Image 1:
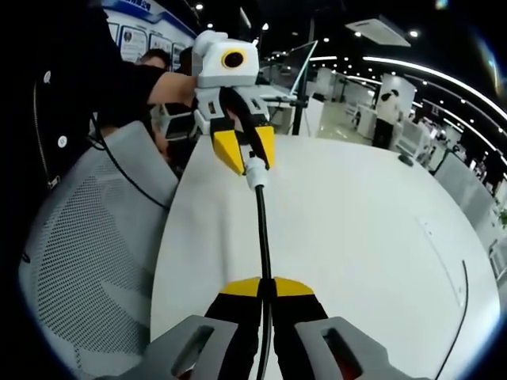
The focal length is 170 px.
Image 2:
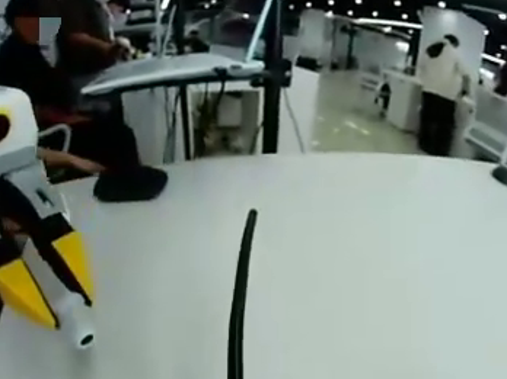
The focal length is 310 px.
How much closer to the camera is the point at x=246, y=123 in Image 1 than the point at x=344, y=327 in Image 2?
3.1 centimetres

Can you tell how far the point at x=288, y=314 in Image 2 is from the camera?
22.3 centimetres

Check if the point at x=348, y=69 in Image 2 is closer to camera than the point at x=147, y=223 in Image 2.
No

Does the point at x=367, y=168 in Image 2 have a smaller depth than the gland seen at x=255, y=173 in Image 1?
No

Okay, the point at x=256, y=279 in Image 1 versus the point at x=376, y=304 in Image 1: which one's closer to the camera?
The point at x=256, y=279 in Image 1

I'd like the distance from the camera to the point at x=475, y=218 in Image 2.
39.7 centimetres

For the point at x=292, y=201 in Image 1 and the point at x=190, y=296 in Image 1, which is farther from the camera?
The point at x=292, y=201 in Image 1

